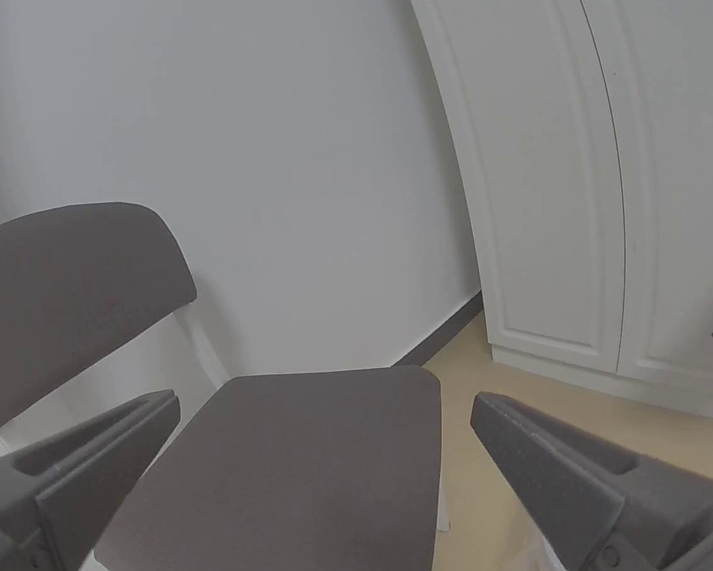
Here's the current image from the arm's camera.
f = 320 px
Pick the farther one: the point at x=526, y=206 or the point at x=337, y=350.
the point at x=337, y=350

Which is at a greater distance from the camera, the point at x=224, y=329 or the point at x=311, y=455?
the point at x=224, y=329

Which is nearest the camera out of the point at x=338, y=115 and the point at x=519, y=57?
the point at x=519, y=57

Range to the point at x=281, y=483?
331mm

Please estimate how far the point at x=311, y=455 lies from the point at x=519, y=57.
820mm

